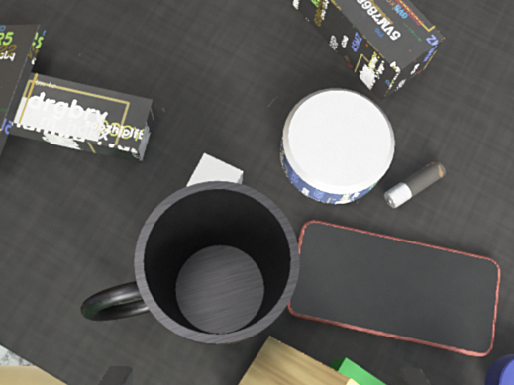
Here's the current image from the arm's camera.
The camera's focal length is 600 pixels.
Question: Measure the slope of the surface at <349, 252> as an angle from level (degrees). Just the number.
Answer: 0

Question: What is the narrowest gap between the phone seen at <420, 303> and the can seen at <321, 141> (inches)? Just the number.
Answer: 0.6

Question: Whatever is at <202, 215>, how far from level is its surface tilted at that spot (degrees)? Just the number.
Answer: 87

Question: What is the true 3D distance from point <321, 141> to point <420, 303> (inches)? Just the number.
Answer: 5.6

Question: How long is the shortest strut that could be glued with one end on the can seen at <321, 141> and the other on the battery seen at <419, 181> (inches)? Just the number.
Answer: 0.4

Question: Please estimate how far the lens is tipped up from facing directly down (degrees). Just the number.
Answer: 17

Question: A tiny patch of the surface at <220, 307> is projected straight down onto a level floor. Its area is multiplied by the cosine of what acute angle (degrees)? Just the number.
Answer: 0

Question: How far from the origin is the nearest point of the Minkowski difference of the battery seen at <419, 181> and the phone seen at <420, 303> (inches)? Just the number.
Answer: 0.9

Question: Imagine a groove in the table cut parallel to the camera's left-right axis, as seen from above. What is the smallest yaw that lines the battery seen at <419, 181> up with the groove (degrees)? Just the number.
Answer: 34

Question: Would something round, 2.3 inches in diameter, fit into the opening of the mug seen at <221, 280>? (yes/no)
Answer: yes

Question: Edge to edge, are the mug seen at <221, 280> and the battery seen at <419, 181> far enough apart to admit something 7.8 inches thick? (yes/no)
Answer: no

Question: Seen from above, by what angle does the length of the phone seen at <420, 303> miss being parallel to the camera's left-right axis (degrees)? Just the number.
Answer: 12

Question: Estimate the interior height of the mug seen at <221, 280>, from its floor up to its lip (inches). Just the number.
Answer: 4.7

